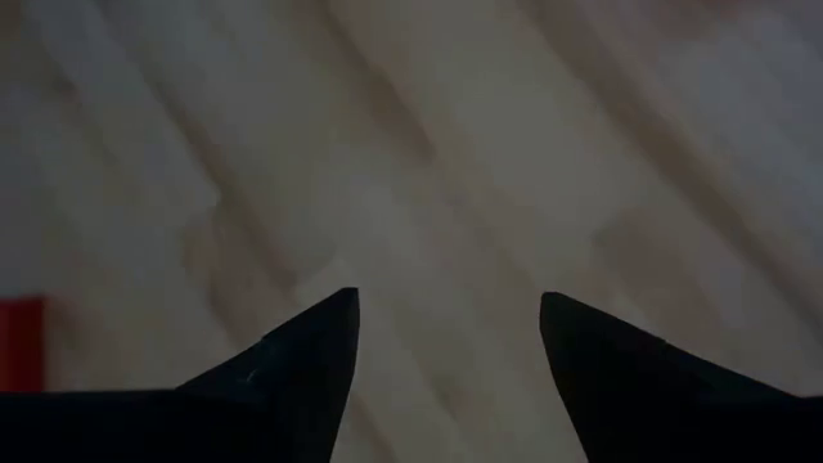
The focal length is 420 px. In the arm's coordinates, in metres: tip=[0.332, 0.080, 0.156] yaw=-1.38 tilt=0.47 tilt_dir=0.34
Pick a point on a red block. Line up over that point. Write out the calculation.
Red block: pixel (21, 310)
Where the gripper would land: (450, 288)
Offset right in the image: about -0.276 m
Offset up in the image: about -0.016 m
Image right, in the arm's axes = (cos(yaw), sin(yaw)) = (cos(-1.38), sin(-1.38)) = (0.190, -0.982)
Image up, in the arm's axes = (-sin(yaw), cos(yaw)) = (0.982, 0.190)
Move = offset right * image right + offset up * image up = -0.276 * (0.190, -0.982) + (-0.016) * (0.982, 0.190) = (-0.068, 0.268) m
New position = tip + move = (0.332, 0.080) + (-0.068, 0.268) = (0.264, 0.348) m
Length of the move = sqrt((-0.068)^2 + 0.268^2) = 0.276 m
Lined up already (within 0.02 m)? 0.276 >= 0.02, so no
